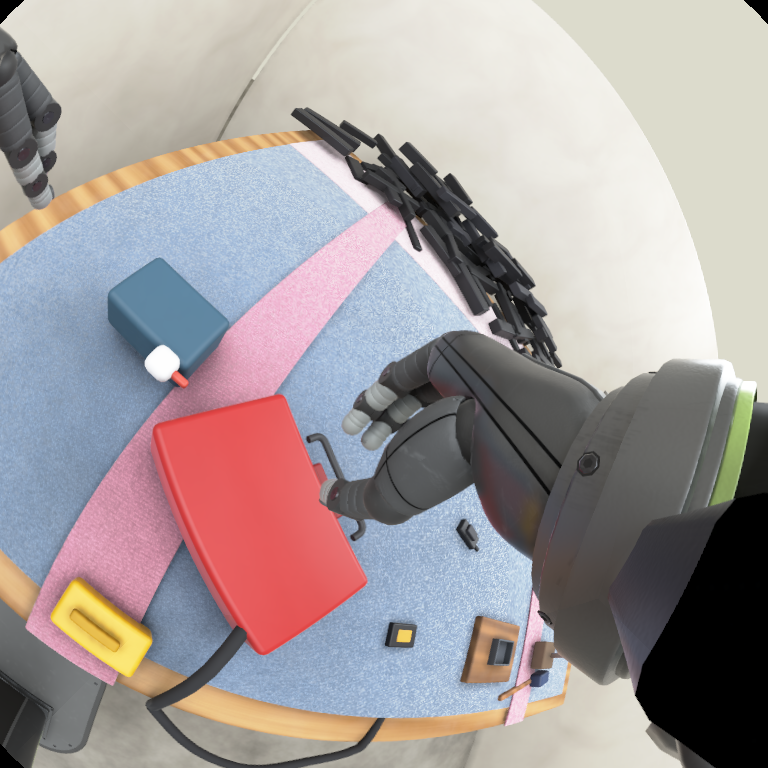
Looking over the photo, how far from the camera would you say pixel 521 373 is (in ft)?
0.231

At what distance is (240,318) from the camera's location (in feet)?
1.277

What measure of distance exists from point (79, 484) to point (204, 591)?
16.3 centimetres

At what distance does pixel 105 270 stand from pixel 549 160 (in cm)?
162.8

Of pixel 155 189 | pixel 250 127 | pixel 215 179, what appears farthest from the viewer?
pixel 250 127

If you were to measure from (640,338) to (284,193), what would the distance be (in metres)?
1.996

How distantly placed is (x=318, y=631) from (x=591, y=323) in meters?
1.910

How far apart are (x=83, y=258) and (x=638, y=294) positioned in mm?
2117

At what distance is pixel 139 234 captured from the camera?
317 millimetres

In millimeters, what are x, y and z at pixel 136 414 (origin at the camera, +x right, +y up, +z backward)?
(-259, -32, -260)

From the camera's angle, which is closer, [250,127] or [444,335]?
[444,335]

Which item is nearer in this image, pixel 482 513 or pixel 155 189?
pixel 155 189

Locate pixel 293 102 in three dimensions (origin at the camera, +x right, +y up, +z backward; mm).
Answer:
(-472, 1467, -1145)

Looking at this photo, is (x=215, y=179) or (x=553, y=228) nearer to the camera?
(x=215, y=179)

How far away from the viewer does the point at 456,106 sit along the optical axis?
1.022 meters

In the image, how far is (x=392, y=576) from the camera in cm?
39.3

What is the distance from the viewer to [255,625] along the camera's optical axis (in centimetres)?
19.3

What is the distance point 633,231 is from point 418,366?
69.29 inches

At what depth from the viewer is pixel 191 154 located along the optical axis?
1.407ft

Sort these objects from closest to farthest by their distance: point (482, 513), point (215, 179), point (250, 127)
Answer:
point (215, 179), point (482, 513), point (250, 127)

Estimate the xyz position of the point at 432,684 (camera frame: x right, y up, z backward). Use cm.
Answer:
(7.7, -47.7, -33.9)

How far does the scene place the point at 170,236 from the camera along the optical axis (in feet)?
1.157

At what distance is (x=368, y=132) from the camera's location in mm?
1213
